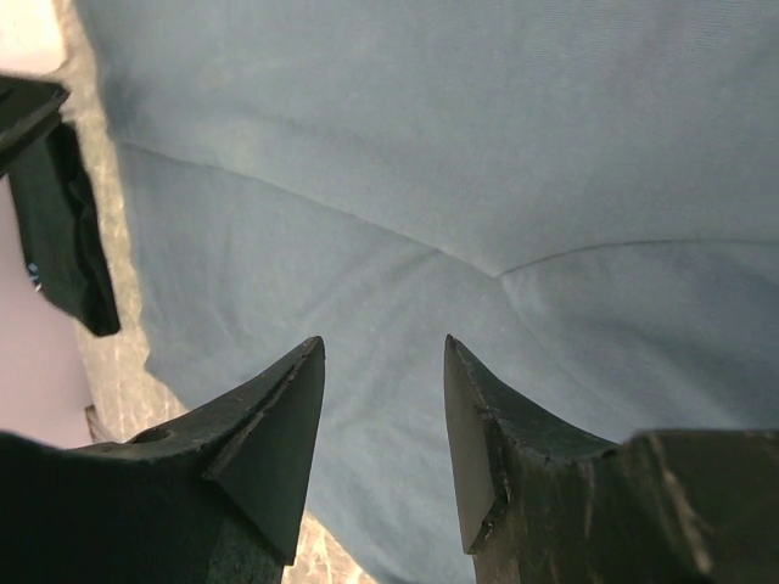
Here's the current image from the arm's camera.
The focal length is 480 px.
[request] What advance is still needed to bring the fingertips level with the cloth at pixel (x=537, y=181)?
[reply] 0.054 m
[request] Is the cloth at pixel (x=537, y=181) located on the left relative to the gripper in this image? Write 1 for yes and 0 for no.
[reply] 0
